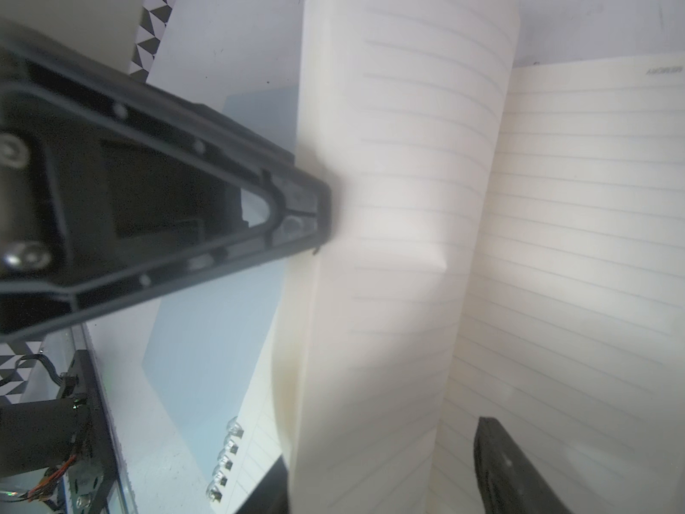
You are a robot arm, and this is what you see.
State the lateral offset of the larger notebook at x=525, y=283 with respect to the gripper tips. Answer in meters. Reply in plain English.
The lateral move that lines the hand up with the larger notebook at x=525, y=283 is 0.053 m right.
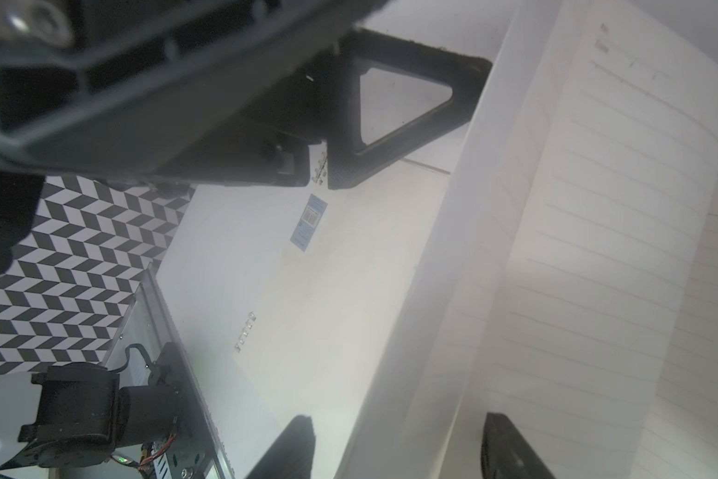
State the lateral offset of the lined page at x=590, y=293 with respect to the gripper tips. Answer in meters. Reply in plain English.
The lateral move that lines the hand up with the lined page at x=590, y=293 is 0.071 m right.
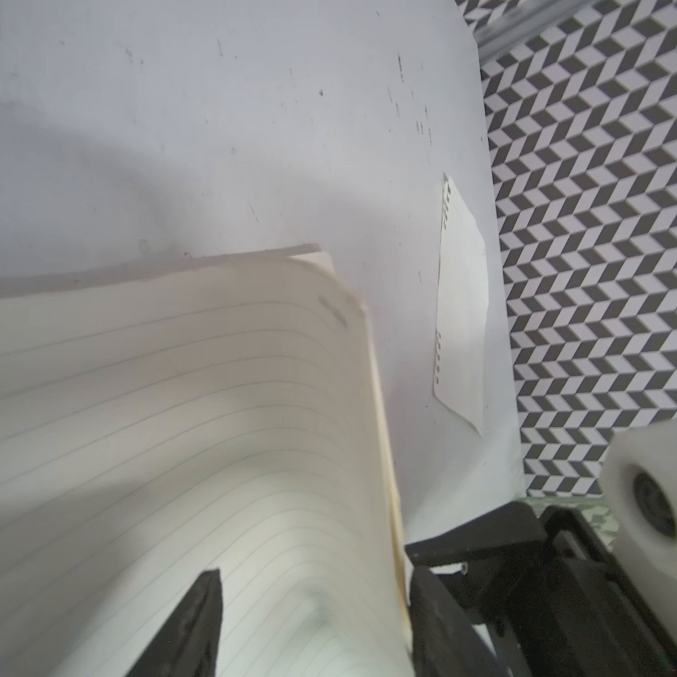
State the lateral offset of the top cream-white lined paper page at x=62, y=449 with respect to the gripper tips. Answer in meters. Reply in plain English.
The lateral move that lines the hand up with the top cream-white lined paper page at x=62, y=449 is 0.055 m left.
